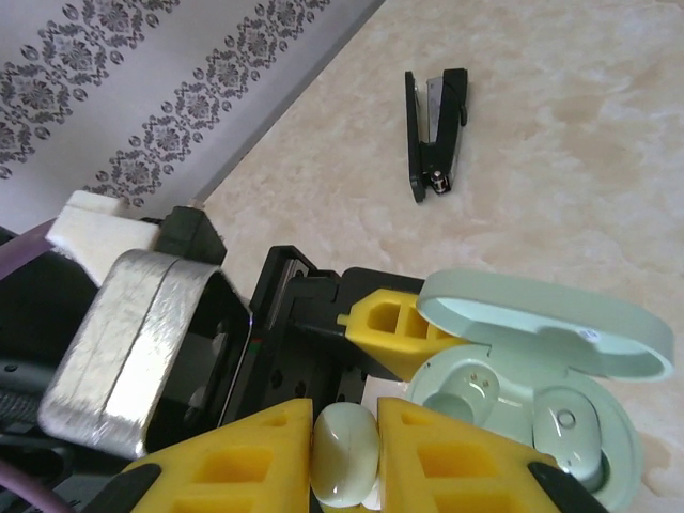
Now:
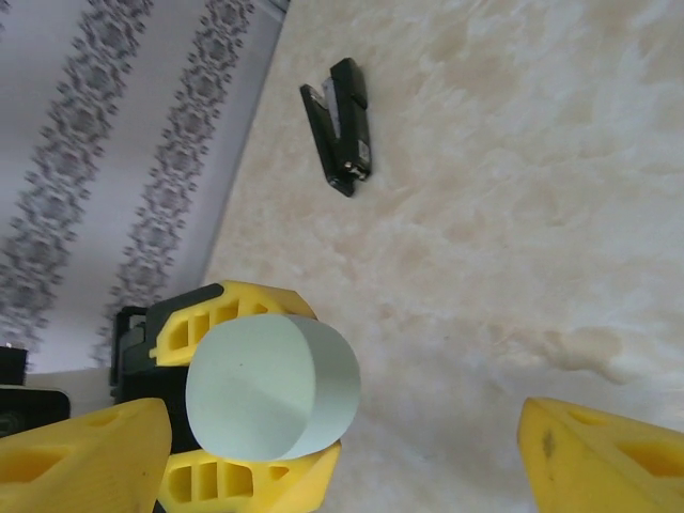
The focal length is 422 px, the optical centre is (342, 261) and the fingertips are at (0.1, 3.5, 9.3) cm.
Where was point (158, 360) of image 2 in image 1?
[347, 331]
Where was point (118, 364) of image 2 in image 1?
[269, 307]
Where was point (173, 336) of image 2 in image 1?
[373, 313]
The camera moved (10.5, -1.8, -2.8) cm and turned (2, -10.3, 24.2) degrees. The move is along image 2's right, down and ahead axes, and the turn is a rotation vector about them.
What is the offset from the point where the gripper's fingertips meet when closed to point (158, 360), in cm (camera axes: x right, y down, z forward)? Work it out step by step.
Match in image 1: (347, 331)
Lens distortion: small
Without the rotation = (347, 331) rotated by (-2, 10.3, -24.2) degrees = (454, 323)
Disparity in x = 454 - 158 = 296 px
Pixels from centre = 454 - 342 = 112 px
Depth = (focal length * move right - pixels from centre * move ahead) / disparity = (422 * 10.5 - 112 * (-2.8)) / 296 = (4431 - (-313.6)) / 296 = 4744.6 / 296 = 16.0 cm
Right of the camera = (x - centre x) * depth / focal length = (158 - 342) * 16.0 / 422 = -7.0 cm
Down from the camera = (y - centre y) * depth / focal length = (360 - 261) * 16.0 / 422 = 3.8 cm
Offset = (right, down, depth) - fingertips = (-7.0, 3.8, 16.0) - (0.1, 3.5, 9.3) = (-7.1, 0.3, 6.7) cm
If I closed now, would that point be between the fingertips? no
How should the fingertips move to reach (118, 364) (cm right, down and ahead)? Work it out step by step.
Match in image 1: (269, 307)
Lens distortion: small
Without the rotation = (269, 307) rotated by (-2, 10.3, -24.2) degrees = (371, 331)
Disparity in x = 371 - 118 = 253 px
Pixels from centre = 371 - 342 = 29 px
Depth = (focal length * move right - pixels from centre * move ahead) / disparity = (422 * 10.5 - 29 * (-2.8)) / 253 = (4431 - (-81.2)) / 253 = 4512.2 / 253 = 17.8 cm
Right of the camera: about -9.6 cm
Down from the camera: about 4.4 cm
Offset = (right, down, depth) - fingertips = (-9.6, 4.4, 17.8) - (0.1, 3.5, 9.3) = (-9.7, 0.9, 8.5) cm
If I closed now, would that point be between the fingertips? no
